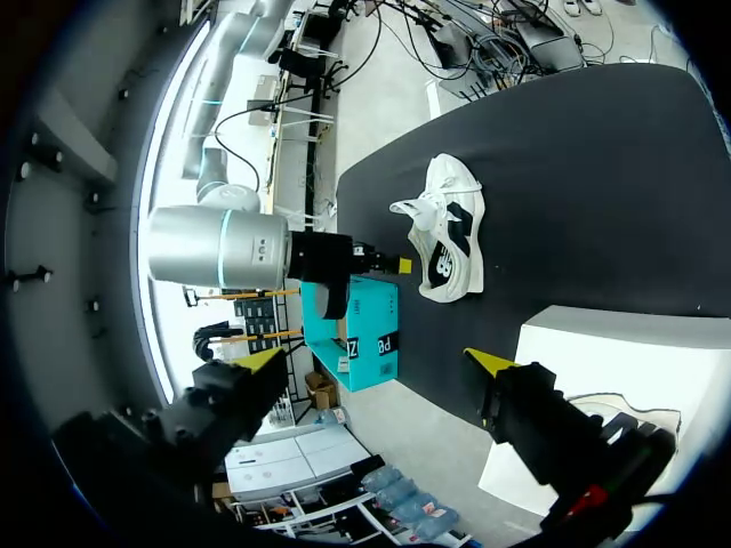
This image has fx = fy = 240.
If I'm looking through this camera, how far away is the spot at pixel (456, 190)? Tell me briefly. I'd estimate 39.2cm.
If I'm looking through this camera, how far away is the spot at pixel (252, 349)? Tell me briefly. I'd estimate 259.2cm.
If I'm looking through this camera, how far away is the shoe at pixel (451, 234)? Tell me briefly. I'd estimate 39.0cm.
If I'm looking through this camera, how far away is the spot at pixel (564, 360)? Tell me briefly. I'd estimate 17.9cm.
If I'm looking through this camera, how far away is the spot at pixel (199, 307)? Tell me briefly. I'd estimate 252.7cm.
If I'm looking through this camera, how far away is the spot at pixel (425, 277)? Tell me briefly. I'd estimate 43.5cm.
